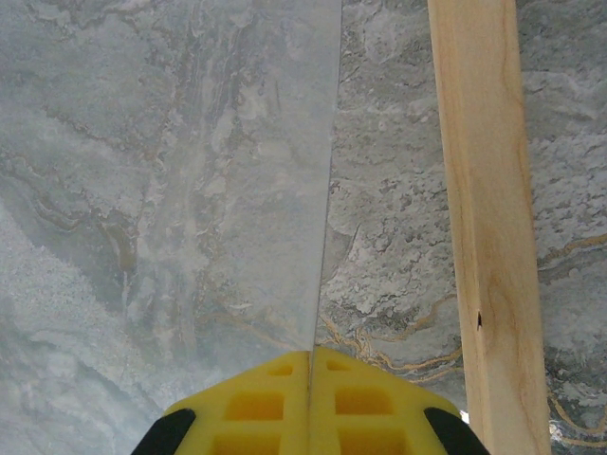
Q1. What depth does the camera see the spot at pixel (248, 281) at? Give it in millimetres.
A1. about 150 mm

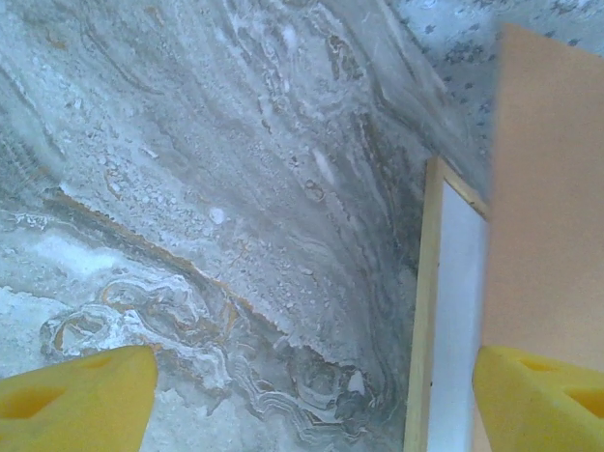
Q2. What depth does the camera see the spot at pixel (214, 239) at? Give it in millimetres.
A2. about 235 mm

